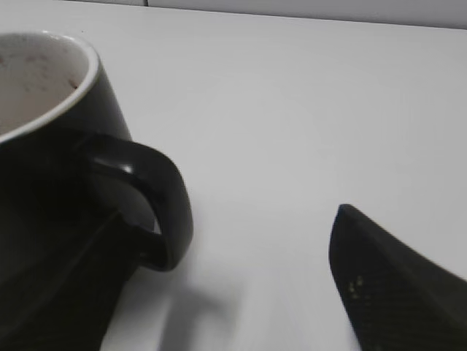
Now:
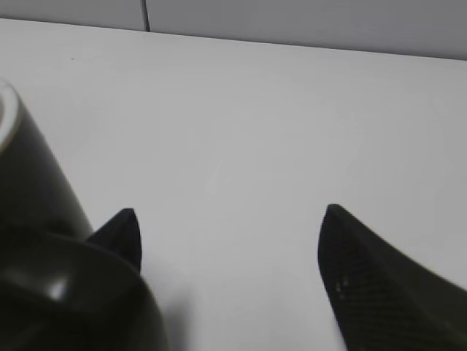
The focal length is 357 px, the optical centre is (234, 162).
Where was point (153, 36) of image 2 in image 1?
[152, 11]
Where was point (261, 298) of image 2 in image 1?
[253, 201]
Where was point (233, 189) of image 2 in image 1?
[230, 132]
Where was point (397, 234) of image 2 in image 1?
[354, 158]
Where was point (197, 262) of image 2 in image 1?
[206, 181]
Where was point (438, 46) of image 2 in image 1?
[403, 16]
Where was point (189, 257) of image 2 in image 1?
[199, 178]
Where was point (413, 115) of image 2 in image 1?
[376, 73]
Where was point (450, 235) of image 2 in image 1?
[394, 158]
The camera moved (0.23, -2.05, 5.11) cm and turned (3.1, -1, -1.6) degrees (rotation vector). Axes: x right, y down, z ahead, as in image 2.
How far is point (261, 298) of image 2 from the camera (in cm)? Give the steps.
In image 1: (253, 201)
Lens distortion: small
Without the rotation = (253, 201) rotated by (-3.1, 1, 1.6) degrees = (258, 221)
Disparity in y = 221 − 298 = -77 px
Pixels from centre = 221 − 162 = 59 px
Depth = (focal length × move down − pixels from centre × move ahead) ÷ disparity = (357 × (-2.05) − 59 × 5.11) ÷ (-77) = (-731.85 − 301.49) ÷ (-77) = -1033.34 ÷ (-77) = 13.4 cm
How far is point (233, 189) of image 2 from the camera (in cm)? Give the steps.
In image 1: (230, 132)
Lens distortion: small
Without the rotation = (230, 132) rotated by (-3.1, 1, 1.6) degrees = (237, 151)
Disparity in y = 151 − 189 = -38 px
Pixels from centre = 151 − 162 = -11 px
Depth = (focal length × move down − pixels from centre × move ahead) ÷ disparity = (357 × (-2.05) − (-11) × 5.11) ÷ (-38) = (-731.85 − (-56.21)) ÷ (-38) = -675.64 ÷ (-38) = 17.8 cm
